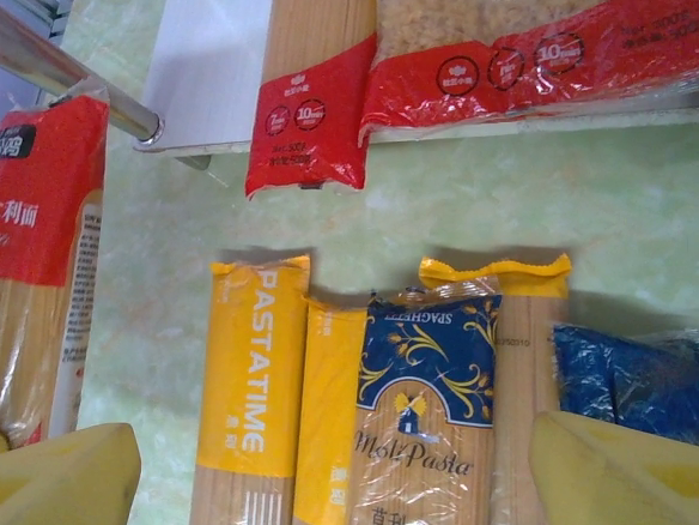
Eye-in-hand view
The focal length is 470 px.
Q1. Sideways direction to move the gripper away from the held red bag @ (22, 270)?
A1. right

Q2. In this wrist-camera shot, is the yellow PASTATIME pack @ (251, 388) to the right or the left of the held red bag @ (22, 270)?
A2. right

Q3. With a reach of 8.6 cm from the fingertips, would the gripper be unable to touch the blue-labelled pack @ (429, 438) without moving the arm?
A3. yes

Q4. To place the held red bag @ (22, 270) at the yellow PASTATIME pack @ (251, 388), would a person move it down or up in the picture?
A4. down

